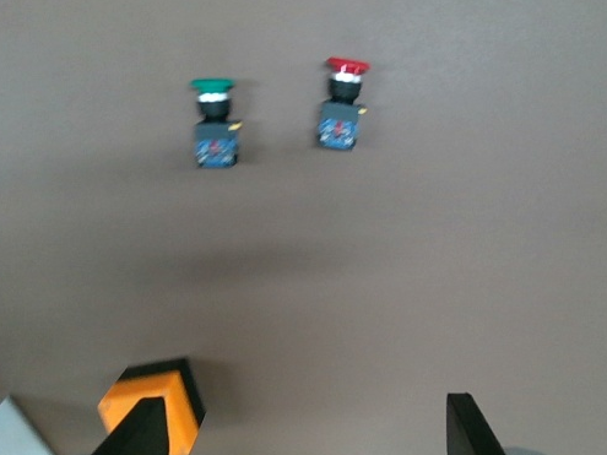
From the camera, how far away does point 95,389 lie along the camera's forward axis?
551 mm

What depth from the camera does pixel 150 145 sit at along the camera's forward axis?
1.551 ft

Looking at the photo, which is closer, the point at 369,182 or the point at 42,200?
the point at 369,182

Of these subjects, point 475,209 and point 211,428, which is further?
point 211,428

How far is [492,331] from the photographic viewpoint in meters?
0.50

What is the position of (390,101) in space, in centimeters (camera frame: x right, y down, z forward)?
(8.2, -11.9, 44.4)

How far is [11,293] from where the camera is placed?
527mm

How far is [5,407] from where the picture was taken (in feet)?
1.79

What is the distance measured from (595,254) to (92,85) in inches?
20.68

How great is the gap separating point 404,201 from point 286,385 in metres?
0.24

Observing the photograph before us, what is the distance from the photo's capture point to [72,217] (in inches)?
19.62

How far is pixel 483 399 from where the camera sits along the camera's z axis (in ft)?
1.71

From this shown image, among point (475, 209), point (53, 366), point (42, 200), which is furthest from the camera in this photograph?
point (53, 366)

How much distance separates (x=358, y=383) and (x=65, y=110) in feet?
1.35

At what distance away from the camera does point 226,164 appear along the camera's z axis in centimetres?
44.8

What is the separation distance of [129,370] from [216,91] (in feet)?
1.05

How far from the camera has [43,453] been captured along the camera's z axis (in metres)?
0.56

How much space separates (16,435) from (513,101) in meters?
0.63

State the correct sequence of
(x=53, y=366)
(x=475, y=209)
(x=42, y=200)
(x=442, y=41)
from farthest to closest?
(x=53, y=366) > (x=42, y=200) > (x=475, y=209) > (x=442, y=41)

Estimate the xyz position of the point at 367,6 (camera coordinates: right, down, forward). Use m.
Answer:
(0.058, -0.199, 0.423)

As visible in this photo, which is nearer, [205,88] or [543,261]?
[205,88]

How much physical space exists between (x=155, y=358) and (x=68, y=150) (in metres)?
0.24

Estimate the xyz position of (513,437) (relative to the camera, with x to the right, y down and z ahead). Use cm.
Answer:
(24.4, 24.5, 53.2)
